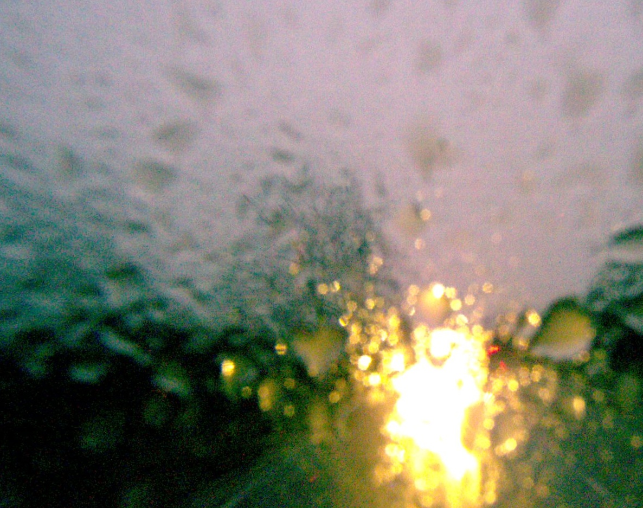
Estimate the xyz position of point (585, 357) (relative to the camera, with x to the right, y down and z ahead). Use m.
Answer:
(16.72, 6.28, 28.41)

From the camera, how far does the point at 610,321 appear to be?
26967 mm

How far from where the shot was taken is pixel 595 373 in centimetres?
2281

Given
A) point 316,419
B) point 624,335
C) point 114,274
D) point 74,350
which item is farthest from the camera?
point 624,335

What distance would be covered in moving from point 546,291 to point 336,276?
97.6 feet

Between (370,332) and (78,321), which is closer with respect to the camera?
(78,321)

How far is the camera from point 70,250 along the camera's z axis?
1016 centimetres

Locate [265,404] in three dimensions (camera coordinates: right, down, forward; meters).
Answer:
(-1.82, 4.98, 16.57)

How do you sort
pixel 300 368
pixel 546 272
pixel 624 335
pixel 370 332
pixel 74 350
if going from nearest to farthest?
pixel 546 272 < pixel 74 350 < pixel 300 368 < pixel 624 335 < pixel 370 332

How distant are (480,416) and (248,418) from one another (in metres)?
6.60

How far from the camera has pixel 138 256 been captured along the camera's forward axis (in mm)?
11106

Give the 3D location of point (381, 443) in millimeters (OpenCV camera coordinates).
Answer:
(990, 3212, 8070)

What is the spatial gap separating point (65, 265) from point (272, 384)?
9322mm

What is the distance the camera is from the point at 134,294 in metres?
11.5

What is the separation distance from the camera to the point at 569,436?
25.1ft

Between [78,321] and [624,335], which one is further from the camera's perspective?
[624,335]

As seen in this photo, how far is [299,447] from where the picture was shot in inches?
349

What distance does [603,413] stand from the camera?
9850 millimetres

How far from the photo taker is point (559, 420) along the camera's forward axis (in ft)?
30.9

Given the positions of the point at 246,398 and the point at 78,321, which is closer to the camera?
the point at 78,321

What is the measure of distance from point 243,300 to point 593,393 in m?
12.4

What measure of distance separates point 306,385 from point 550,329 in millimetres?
29483

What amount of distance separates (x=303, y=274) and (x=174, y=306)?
52.9 ft
